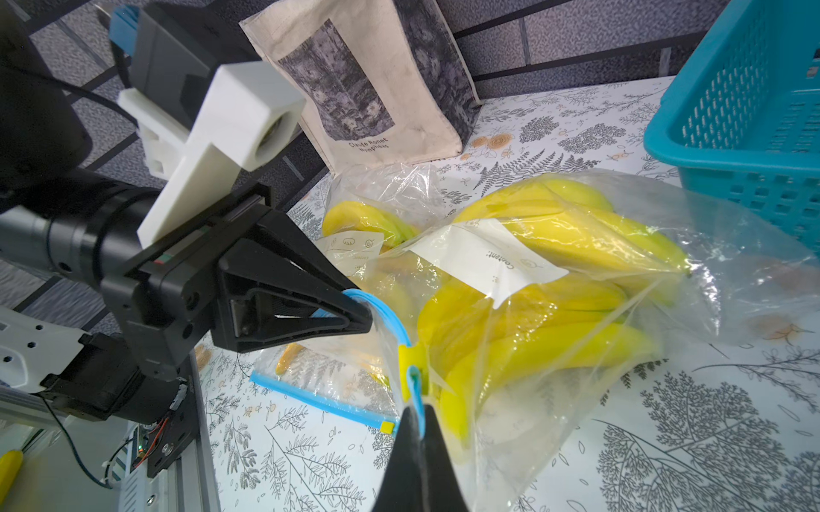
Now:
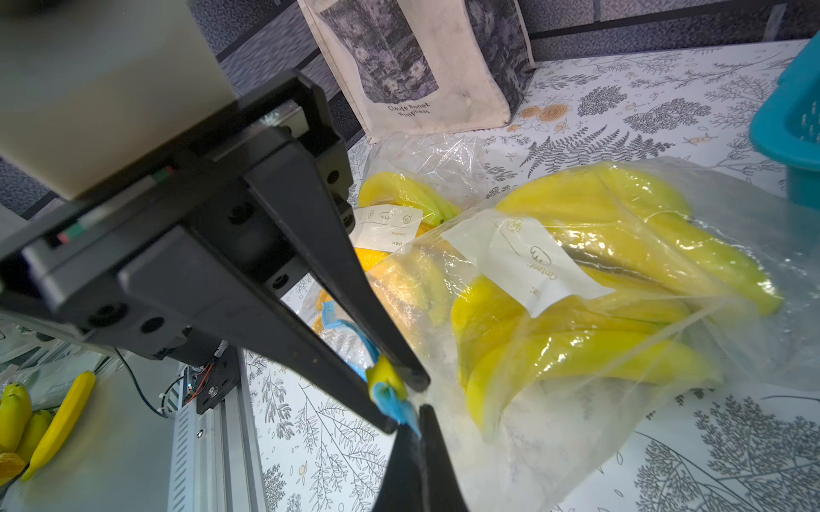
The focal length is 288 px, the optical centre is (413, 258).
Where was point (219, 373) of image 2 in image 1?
[174, 427]
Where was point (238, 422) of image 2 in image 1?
[196, 478]
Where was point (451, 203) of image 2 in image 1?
[412, 226]
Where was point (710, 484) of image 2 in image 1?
[660, 457]
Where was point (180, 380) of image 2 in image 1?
[127, 445]
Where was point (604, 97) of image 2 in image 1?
[540, 126]
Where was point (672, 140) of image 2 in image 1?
[598, 158]
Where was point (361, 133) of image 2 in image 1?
[326, 170]
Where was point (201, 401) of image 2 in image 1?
[153, 462]
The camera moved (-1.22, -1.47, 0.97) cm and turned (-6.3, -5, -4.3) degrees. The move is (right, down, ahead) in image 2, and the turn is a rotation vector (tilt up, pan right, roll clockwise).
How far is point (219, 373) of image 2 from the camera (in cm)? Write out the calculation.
In image 1: (174, 427)
Lens distortion: small, but non-square pixels can throw off triangulation
Depth ≈ 43.1 cm
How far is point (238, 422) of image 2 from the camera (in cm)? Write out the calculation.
In image 1: (196, 478)
Lens distortion: small, but non-square pixels can throw off triangulation
Depth ≈ 36.9 cm
